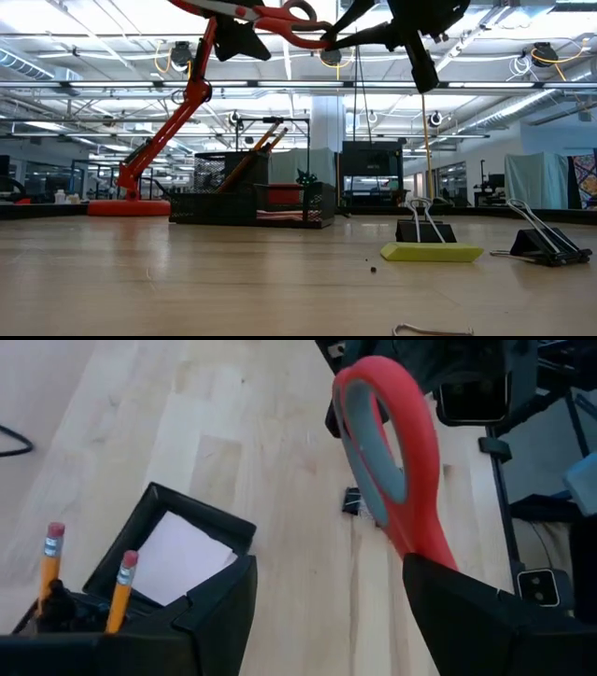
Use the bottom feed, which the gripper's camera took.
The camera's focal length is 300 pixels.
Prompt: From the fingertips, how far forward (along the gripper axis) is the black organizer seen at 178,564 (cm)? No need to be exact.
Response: approx. 15 cm

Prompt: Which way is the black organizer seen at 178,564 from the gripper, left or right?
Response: left

